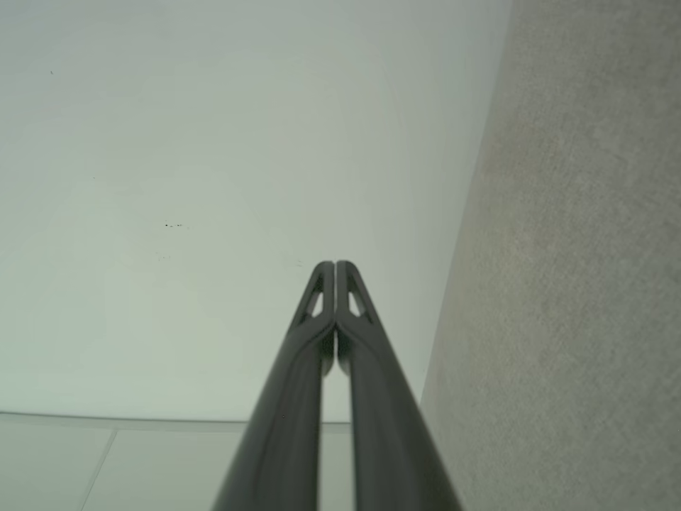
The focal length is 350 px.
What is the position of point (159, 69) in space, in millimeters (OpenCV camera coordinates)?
(-280, -290, 522)

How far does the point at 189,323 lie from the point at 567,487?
2.409ft

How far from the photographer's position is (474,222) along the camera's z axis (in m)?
0.355

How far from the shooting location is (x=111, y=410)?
0.926 meters

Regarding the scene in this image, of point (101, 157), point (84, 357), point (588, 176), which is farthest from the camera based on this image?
point (84, 357)

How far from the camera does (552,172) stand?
219 mm

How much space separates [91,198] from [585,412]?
758mm

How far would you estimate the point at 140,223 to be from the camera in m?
0.642

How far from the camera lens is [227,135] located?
57.7cm

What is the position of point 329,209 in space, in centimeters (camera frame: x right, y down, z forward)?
(-2.1, -8.9, 65.3)

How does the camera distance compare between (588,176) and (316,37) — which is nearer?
(588,176)

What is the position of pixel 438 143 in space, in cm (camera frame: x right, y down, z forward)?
(16.5, -19.1, 58.9)

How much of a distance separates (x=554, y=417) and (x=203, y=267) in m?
0.629

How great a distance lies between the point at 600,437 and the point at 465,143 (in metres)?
0.504

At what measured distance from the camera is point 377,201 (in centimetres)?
64.6

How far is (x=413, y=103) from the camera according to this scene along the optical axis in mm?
554

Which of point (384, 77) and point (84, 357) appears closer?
point (384, 77)

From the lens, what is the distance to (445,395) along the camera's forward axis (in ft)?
1.475

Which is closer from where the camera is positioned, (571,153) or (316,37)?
(571,153)

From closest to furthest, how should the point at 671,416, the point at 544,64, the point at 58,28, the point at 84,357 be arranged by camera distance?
the point at 671,416
the point at 544,64
the point at 58,28
the point at 84,357

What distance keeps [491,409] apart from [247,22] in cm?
57.1

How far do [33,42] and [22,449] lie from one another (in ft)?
3.096

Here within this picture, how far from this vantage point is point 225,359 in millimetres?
820
